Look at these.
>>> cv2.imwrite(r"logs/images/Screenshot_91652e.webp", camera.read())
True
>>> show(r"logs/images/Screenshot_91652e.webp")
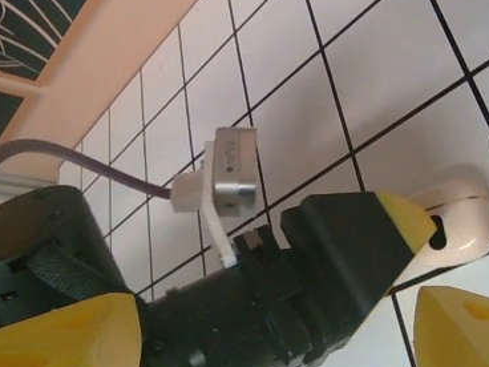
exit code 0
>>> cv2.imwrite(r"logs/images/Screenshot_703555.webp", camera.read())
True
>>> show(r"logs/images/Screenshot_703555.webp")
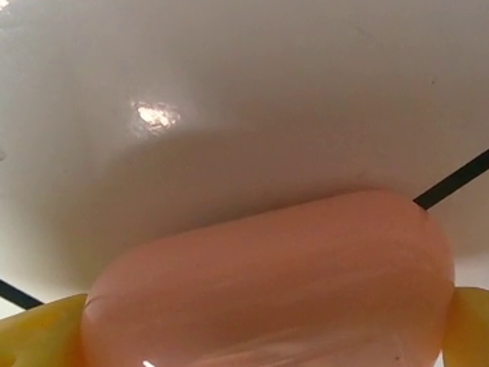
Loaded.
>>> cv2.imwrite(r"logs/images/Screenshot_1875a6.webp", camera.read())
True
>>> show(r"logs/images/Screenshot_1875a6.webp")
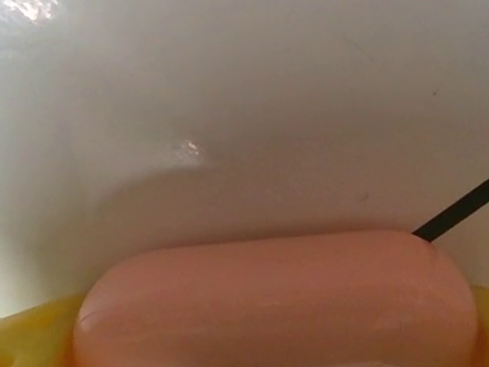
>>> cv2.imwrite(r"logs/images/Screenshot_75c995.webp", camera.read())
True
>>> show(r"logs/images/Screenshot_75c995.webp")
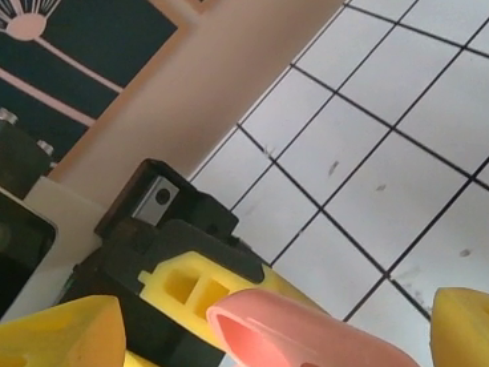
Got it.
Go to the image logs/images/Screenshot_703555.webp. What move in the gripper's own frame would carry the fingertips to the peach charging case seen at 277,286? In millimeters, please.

right 0, up 16, back 9

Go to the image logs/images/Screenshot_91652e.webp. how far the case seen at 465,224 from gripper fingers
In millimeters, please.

212

